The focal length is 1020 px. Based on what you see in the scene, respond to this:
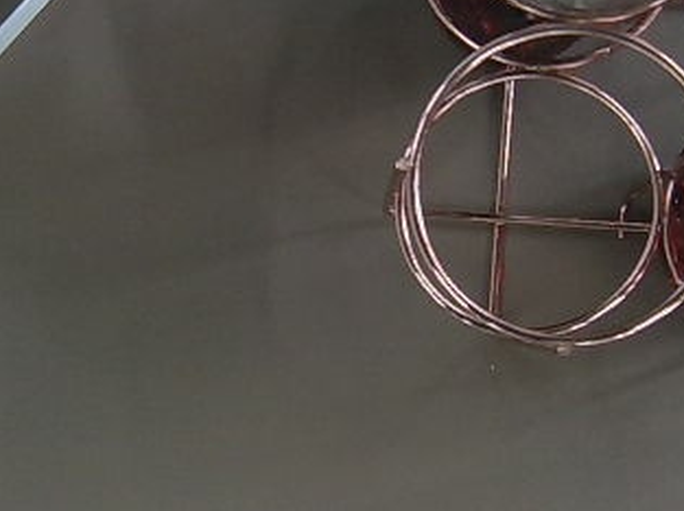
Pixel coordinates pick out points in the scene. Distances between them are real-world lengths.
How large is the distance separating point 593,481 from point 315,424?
107 mm

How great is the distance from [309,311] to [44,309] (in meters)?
0.101

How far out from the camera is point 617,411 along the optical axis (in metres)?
0.385

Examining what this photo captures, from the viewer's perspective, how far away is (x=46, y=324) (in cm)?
38.6

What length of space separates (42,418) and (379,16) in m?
0.200

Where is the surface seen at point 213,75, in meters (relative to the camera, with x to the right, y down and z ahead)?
(-0.049, -0.069, 0.391)

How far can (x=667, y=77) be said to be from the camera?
392mm

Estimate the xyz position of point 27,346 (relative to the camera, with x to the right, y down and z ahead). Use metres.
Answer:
(-0.121, 0.035, 0.385)

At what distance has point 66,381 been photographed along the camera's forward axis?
38.5 cm

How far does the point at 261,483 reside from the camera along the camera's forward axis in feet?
1.256

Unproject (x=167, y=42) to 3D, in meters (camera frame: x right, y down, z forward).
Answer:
(-0.067, -0.081, 0.392)

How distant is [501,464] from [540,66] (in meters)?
0.148

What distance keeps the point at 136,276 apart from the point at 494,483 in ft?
0.517

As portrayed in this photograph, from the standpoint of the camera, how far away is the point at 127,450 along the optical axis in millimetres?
383

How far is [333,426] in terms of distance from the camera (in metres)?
0.384

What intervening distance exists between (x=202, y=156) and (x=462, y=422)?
0.142m

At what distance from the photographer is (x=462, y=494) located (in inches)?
15.08

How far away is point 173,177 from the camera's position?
38.9 cm
